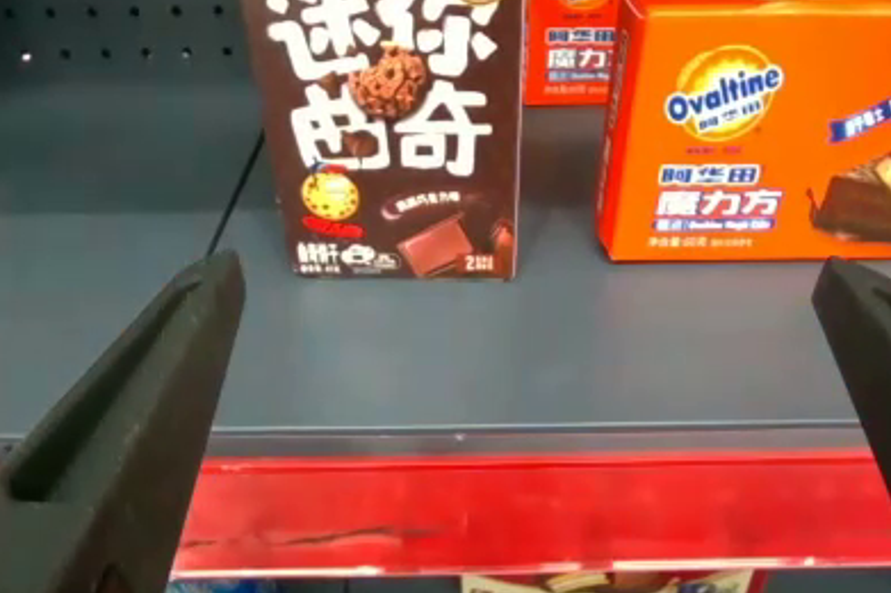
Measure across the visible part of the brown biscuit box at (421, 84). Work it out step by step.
Real size ≈ 8.7 cm
Opposite edges: (258, 84), (520, 84)
Size in the image = 520 - 258 = 262 px
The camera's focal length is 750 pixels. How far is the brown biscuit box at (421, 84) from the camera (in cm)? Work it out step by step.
Distance = focal length · real size / size in the image = 750 · 8.7 / 262 = 24.9 cm
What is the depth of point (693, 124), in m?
0.259
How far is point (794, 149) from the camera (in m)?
0.267
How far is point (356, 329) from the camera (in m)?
0.273
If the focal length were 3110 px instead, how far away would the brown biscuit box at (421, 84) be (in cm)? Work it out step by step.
Distance = focal length · real size / size in the image = 3110 · 8.7 / 262 = 103.3 cm
